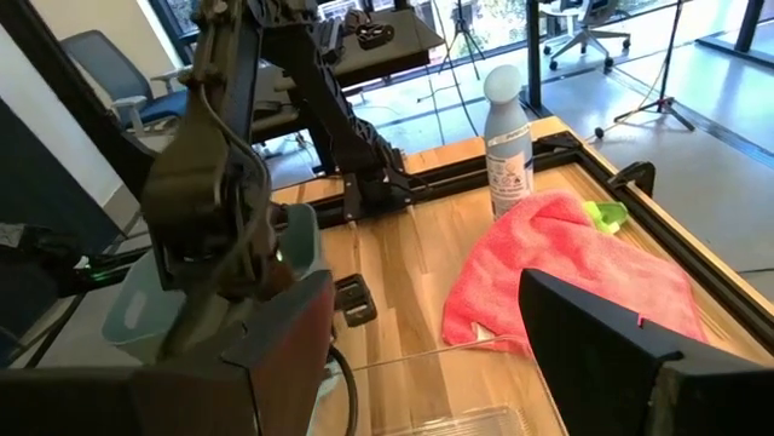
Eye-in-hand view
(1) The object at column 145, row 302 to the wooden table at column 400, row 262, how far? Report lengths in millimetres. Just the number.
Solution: 361
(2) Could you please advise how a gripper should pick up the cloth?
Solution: Pinch a raised fold of the cloth gently and lift it straight up, as it is soft and will change shape.
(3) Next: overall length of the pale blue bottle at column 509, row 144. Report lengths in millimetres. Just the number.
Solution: 178
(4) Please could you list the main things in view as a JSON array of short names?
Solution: ["wooden table", "pinkish-red cloth", "pale blue bottle with a white cap", "bright green object", "clear plastic container", "pale bluish bin", "black robot arm", "dark gripper jaws", "office chairs", "tripod stands"]
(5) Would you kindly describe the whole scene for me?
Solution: A robot's dark gripper jaws reach over a wooden work surface edged with black rails, where a pinkish-red cloth lies near an upright bottle and a clear plastic container. Another black robot arm stands on the left, near a pale bluish bin. Behind the table are office chairs, stands on tripod legs and large windows.
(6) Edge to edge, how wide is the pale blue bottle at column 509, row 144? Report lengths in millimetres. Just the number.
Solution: 55
